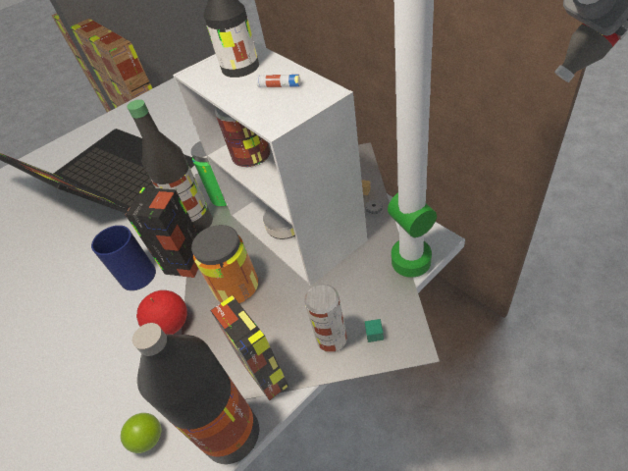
I wonder if the mug at (125, 259) is further away from the camera than the can at (326, 317). Answer yes or no.
Answer: yes
At what distance from the camera does the block at (374, 330) appear, in m?
Answer: Roughly 0.775 metres.
Report the depth value at the bottle at (169, 166). Give it in m.
Answer: Somewhere near 0.883 metres.
